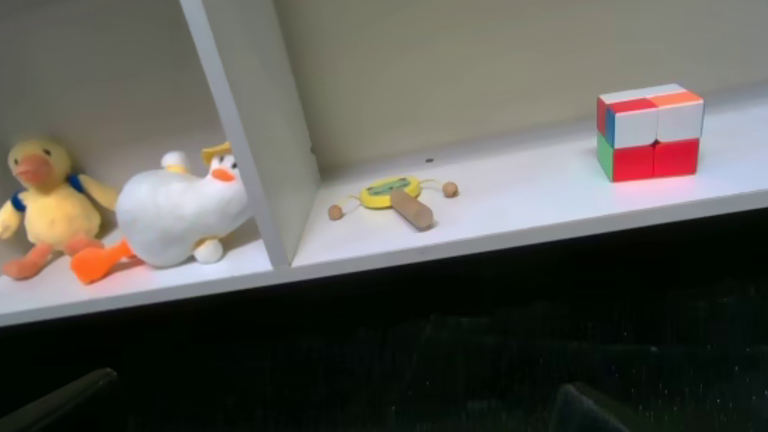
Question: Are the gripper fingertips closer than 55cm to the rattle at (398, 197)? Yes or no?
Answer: yes

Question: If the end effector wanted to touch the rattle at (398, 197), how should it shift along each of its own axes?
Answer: 3.7cm right, 6.9cm down, 26.6cm forward

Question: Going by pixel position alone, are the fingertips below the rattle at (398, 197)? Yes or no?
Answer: yes

